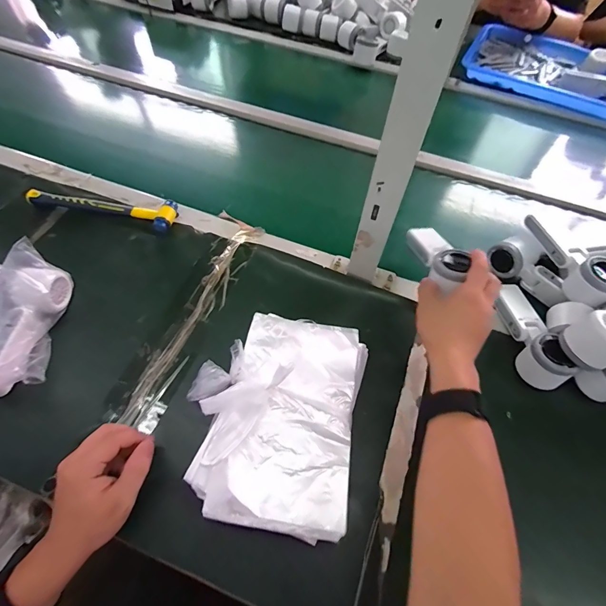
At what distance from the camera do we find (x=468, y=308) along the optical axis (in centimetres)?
38.9

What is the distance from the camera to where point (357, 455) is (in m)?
0.428

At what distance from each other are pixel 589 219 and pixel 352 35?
2.400 feet

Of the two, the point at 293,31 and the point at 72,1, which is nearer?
the point at 293,31

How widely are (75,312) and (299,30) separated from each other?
0.958 metres

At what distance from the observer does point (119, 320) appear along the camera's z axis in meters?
0.495

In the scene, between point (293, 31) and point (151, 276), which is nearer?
point (151, 276)

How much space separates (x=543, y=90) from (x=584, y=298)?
2.159 feet

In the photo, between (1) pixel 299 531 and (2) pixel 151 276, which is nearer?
(1) pixel 299 531

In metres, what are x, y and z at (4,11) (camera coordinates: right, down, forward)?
(-1.061, -1.038, 1.267)

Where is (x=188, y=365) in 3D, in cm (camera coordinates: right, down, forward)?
(-14.9, 8.1, 46.2)

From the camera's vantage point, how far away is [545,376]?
463mm

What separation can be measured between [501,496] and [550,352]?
23.4 cm

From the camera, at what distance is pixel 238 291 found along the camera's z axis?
52.2cm

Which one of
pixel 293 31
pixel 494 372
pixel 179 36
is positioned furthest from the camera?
pixel 179 36

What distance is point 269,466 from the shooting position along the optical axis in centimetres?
36.4

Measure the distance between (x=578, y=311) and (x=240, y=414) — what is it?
45.7 cm

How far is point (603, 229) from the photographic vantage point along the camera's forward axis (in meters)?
0.612

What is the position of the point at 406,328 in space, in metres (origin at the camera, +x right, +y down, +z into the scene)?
(0.148, 0.036, 0.507)

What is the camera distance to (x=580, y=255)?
1.668 ft

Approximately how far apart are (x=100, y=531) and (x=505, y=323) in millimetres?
538

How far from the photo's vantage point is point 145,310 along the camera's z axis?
0.505m

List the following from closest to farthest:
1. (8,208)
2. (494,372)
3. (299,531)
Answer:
1. (299,531)
2. (494,372)
3. (8,208)
